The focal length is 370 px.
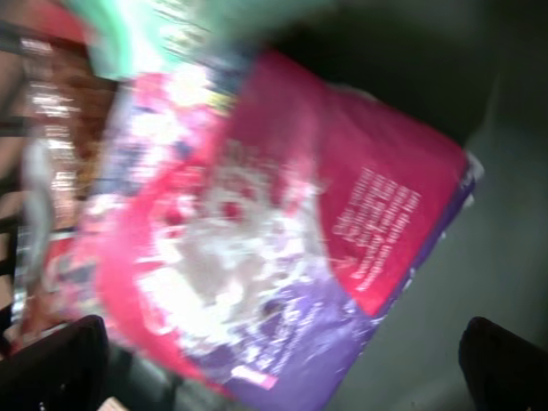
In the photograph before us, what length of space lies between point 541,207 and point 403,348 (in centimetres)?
9.4

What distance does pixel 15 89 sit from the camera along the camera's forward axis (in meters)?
0.12

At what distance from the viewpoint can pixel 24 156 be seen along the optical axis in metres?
0.16

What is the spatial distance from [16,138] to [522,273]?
22.3cm

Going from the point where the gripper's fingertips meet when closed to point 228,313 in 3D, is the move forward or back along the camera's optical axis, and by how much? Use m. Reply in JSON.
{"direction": "forward", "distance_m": 0.036}

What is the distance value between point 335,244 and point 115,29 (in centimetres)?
9.6

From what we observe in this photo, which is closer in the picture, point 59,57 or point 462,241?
point 59,57

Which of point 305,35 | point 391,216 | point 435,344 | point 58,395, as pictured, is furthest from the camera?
point 435,344

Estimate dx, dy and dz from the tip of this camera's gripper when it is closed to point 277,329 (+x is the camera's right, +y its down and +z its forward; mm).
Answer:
(0, 10, 37)

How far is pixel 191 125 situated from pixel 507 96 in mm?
128

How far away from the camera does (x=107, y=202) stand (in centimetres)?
13.5

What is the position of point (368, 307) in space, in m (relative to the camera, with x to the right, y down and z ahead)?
(0.032, 0.035, 0.127)

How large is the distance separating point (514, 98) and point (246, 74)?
0.368 ft

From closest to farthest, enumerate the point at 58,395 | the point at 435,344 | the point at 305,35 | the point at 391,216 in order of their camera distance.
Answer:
the point at 58,395 → the point at 391,216 → the point at 305,35 → the point at 435,344

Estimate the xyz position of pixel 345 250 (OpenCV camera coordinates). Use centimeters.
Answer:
(2.3, 1.5, 12.2)

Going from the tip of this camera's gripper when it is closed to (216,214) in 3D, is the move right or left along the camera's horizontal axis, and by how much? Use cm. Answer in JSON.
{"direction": "left", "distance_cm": 2.0}

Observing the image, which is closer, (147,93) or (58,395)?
(58,395)

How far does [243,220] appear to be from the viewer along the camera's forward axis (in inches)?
4.92

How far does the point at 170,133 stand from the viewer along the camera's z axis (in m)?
0.13

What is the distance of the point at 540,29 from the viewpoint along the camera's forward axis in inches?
5.57

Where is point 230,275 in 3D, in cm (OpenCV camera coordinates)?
(-1.5, 2.4, 12.9)

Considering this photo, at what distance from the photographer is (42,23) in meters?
0.11

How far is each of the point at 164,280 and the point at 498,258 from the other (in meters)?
0.15

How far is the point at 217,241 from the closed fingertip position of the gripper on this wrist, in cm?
4.4

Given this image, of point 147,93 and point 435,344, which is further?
point 435,344

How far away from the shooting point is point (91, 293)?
0.476 feet

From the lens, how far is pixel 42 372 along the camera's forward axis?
0.07 metres
